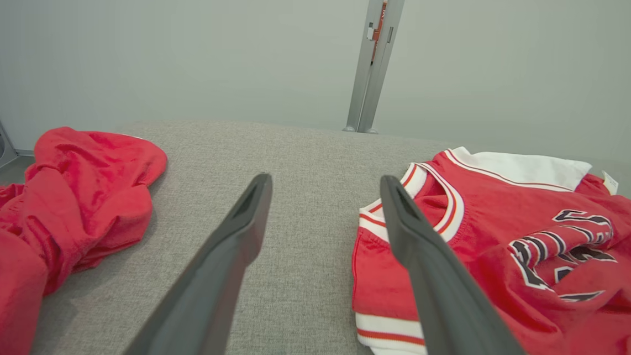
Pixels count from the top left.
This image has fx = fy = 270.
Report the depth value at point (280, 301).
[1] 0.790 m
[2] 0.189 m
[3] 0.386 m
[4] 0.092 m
[2] 0.189 m
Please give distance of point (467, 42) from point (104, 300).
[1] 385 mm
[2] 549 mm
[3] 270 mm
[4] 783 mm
[4] 783 mm
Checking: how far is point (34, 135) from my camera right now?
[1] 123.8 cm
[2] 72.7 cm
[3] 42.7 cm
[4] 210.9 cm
[2] 72.7 cm
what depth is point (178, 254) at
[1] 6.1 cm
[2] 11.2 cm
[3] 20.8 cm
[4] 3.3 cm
[3] 20.8 cm
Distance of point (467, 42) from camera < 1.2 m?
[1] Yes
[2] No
[1] Yes
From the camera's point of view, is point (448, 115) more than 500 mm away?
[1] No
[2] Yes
[2] Yes
